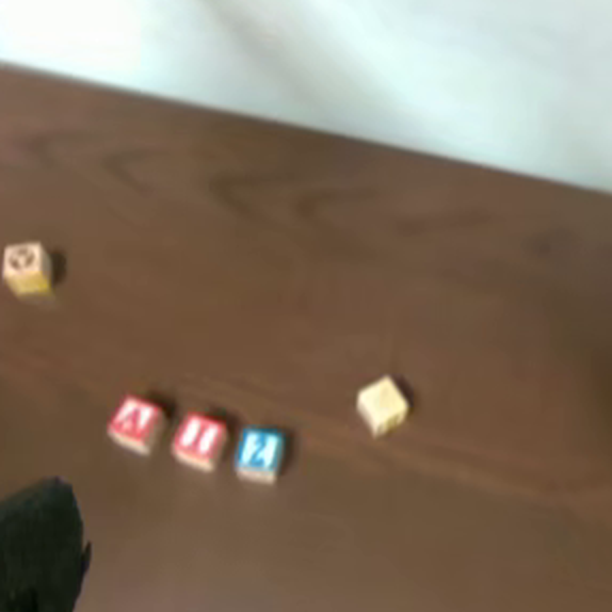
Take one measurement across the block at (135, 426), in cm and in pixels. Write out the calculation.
Actual size ~ 3.8 cm
Opposite edges: (126, 447), (148, 401)
Size in pixels = sqrt((148 - 126)**2 + (447 - 401)**2) = 51 px
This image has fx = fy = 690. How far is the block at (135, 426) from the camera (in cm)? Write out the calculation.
Distance = focal length * actual size / size in pixels = 690 * 3.8 / 51 = 51.4 cm
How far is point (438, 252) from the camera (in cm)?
68.9
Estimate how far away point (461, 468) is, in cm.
57.0
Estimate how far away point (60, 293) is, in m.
0.63
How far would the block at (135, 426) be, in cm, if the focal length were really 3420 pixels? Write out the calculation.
Distance = focal length * actual size / size in pixels = 3420 * 3.8 / 51 = 254.8 cm
